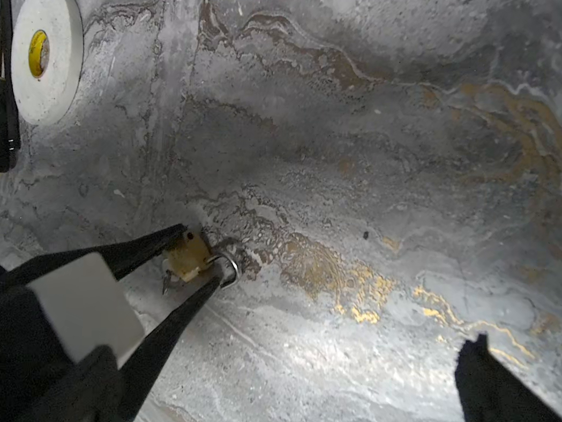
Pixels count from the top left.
Which lies at the greater depth: the point at (500, 59) or the point at (426, 278)?
Answer: The point at (426, 278)
Which lies at the greater depth: the point at (469, 298) or the point at (175, 417)?
Answer: The point at (175, 417)
Which lies at the greater depth: the point at (211, 189) or the point at (486, 266)?
Answer: The point at (211, 189)
What is the depth value of the point at (462, 256)? In cm, please. No need to be exact. Say it as you would aloud.
Answer: Fifteen centimetres
how far is the point at (211, 189) from the point at (486, 266) in real life
In cm, please. No need to be exact. Say it as you would aloud.
Answer: Fifteen centimetres
